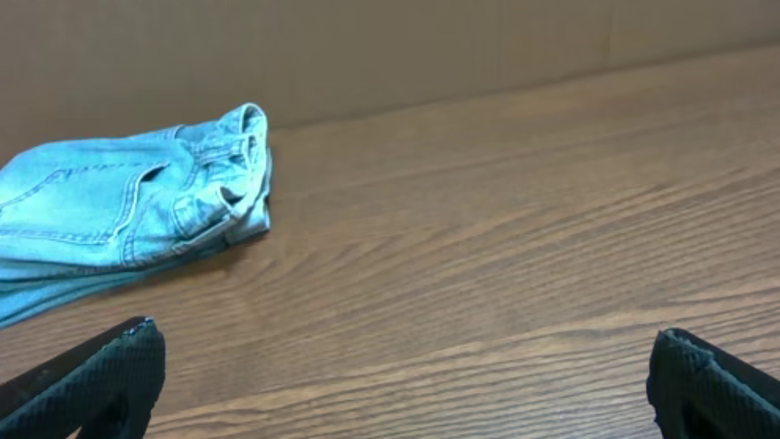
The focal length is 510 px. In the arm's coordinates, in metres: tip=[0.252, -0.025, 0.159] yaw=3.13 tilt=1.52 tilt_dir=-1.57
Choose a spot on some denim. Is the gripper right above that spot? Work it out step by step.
Denim: pixel (99, 211)
Spot straight below the gripper: below the picture
Offset right in the picture ≈ -0.273 m
Offset up in the picture ≈ 0.280 m
Picture right, in the arm's axes = (cos(yaw), sin(yaw)) = (cos(3.13), sin(3.13)) = (-1.000, 0.012)
Picture up, in the arm's axes = (-sin(yaw), cos(yaw)) = (-0.012, -1.000)
Move = offset right * picture right + offset up * picture up = -0.273 * (-1.000, 0.012) + 0.280 * (-0.012, -1.000) = (0.270, -0.283) m
New position = tip + move = (0.252, -0.025) + (0.270, -0.283) = (0.522, -0.308) m
Length of the move = sqrt(0.270^2 + (-0.283)^2) = 0.391 m
Lined up (within 0.02 m)? 0.391 >= 0.02, so no
